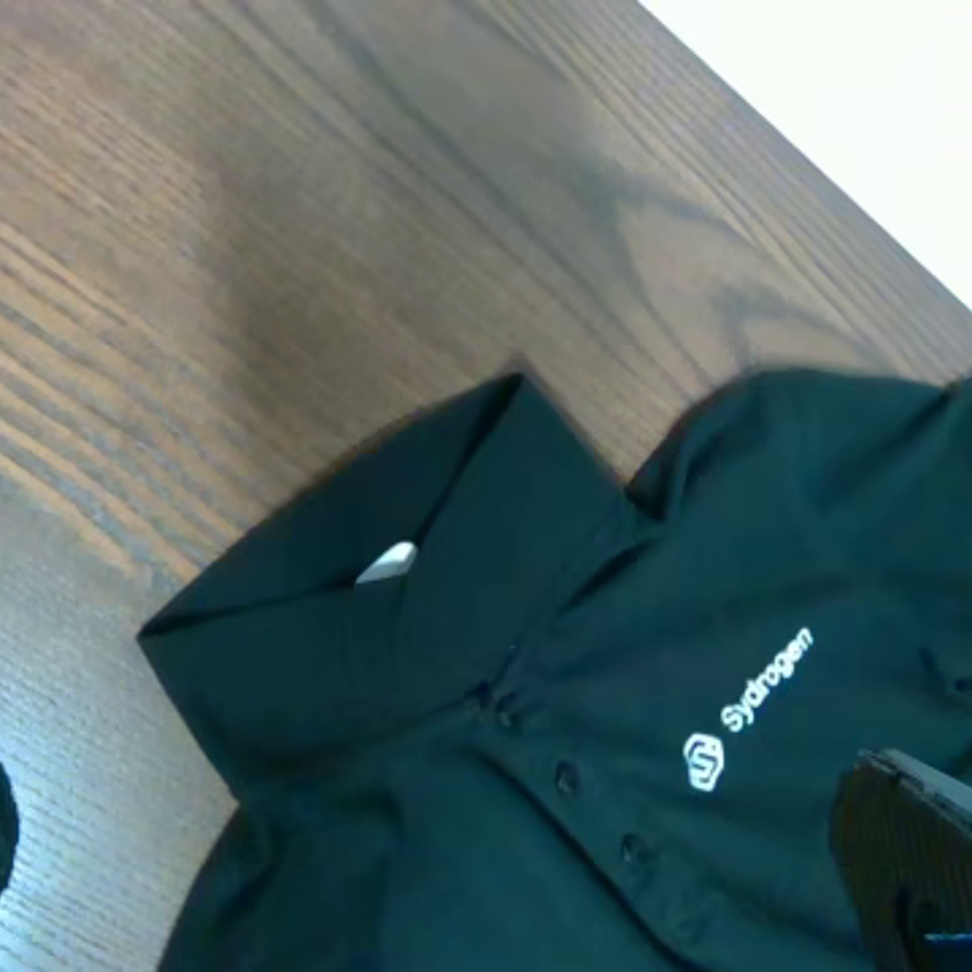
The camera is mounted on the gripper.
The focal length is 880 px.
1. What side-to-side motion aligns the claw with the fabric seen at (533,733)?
Right 4.3 centimeters
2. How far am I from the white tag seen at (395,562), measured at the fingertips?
25.6 centimeters
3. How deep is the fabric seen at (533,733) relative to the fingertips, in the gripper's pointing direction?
20.8 centimeters
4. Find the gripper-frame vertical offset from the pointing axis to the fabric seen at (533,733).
Down 17.6 centimeters
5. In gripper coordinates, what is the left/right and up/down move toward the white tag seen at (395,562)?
Left 1.3 centimeters and down 10.9 centimeters
